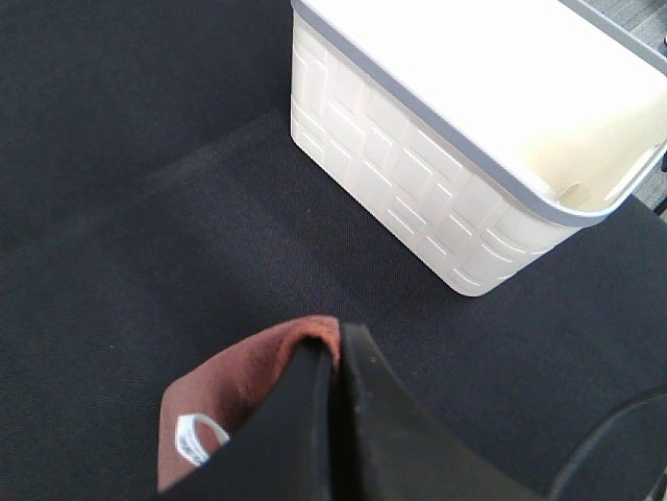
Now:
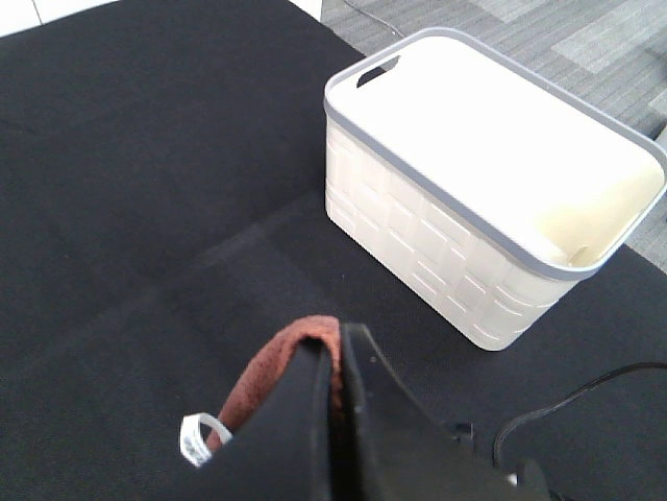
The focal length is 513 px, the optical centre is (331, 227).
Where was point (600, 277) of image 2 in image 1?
hidden
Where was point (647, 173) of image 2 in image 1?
[665, 102]
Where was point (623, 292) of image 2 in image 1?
[611, 234]
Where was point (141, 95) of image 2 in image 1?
out of view
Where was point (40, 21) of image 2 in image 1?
out of view
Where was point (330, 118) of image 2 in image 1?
[299, 16]
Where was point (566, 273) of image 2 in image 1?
[571, 218]
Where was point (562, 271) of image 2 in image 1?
[567, 216]
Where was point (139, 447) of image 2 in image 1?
[65, 405]
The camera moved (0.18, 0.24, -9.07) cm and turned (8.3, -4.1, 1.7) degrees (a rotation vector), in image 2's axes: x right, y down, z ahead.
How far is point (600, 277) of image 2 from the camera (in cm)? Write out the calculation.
Same point in image 1: hidden, so can't triangulate
Depth ≈ 73.2 cm
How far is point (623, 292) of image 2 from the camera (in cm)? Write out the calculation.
Same point in image 1: (611, 234)
Lens distortion: small
Without the rotation = (611, 234) rotated by (-8.3, 4.1, -1.7) degrees = (666, 302)
Parallax in x = 666 − 623 = 43 px
Pixels from centre = 666 − 331 = 335 px
Depth = (focal length × move right − pixels from centre × move ahead) ÷ parallax = (513 × 0.18 − 335 × (-9.07)) ÷ 43 = (92.34 − (-3038.45)) ÷ 43 = 3130.79 ÷ 43 = 72.8 cm
